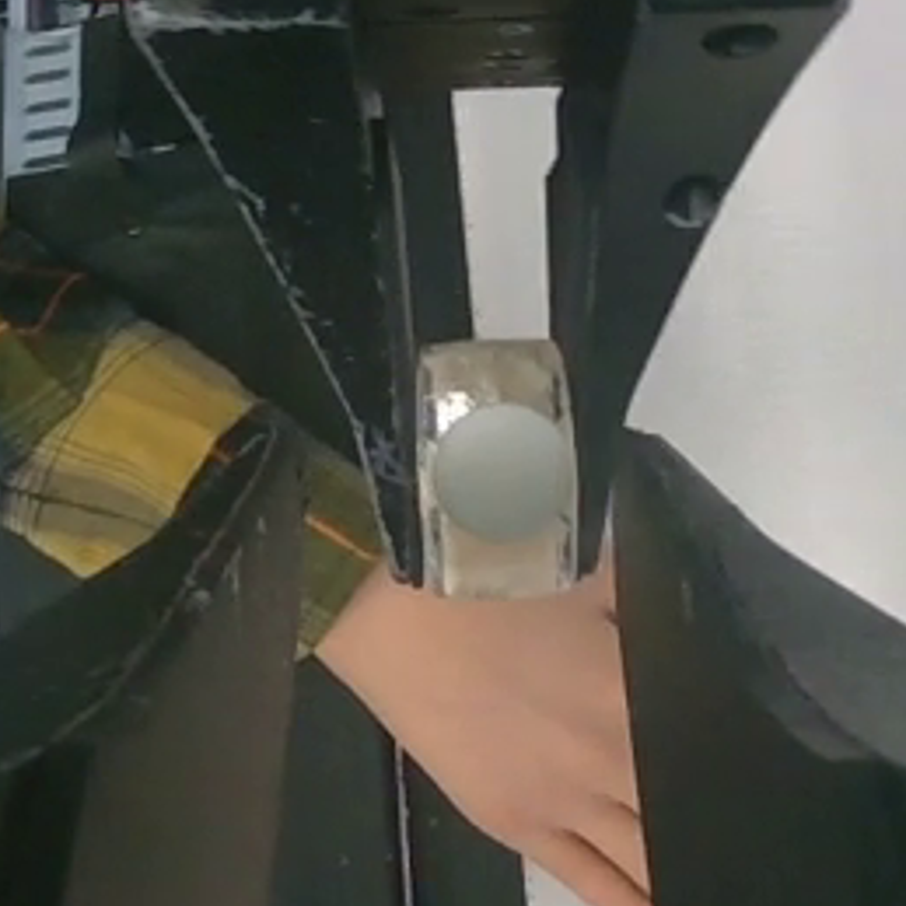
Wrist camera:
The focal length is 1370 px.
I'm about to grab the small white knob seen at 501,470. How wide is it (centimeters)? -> Roughly 1.9 centimeters
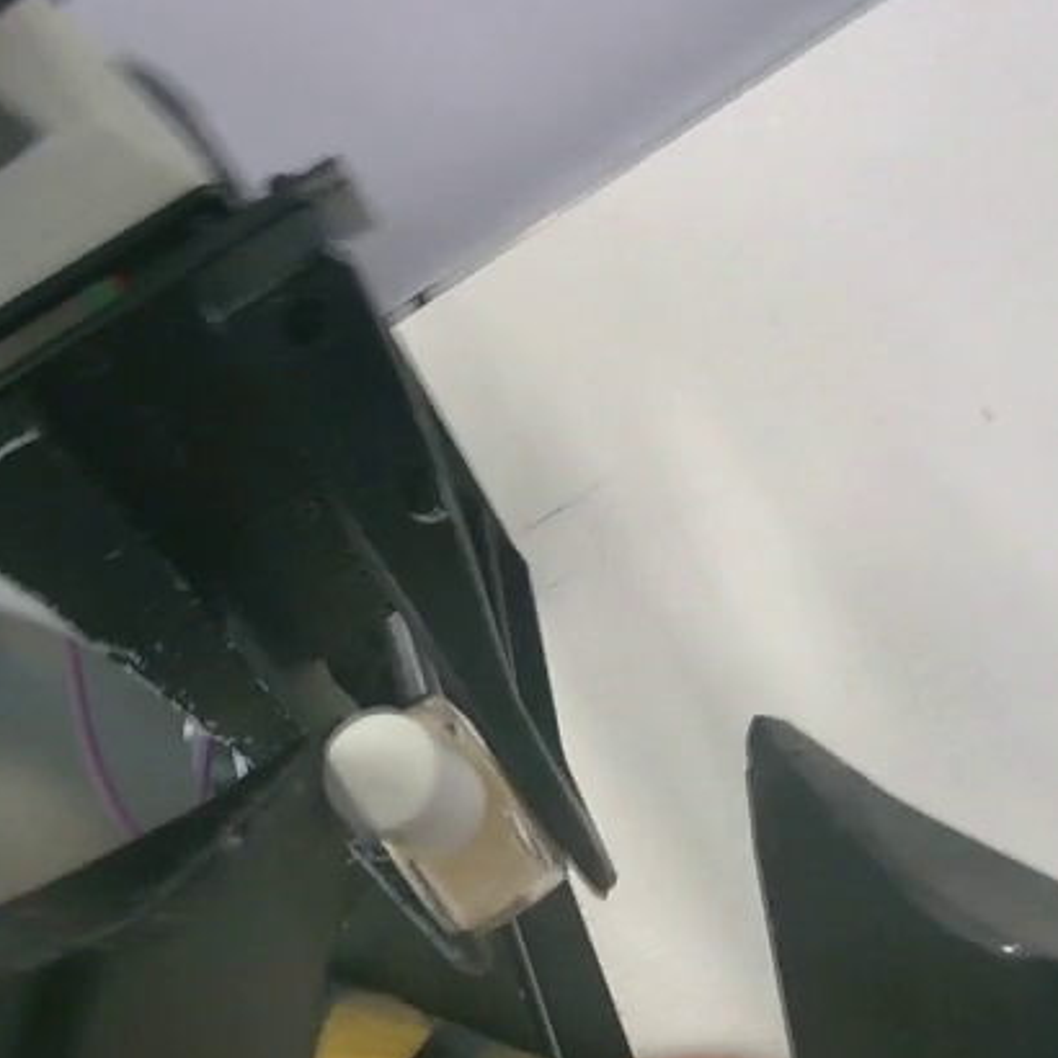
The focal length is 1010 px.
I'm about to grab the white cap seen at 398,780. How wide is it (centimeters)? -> Roughly 1.8 centimeters
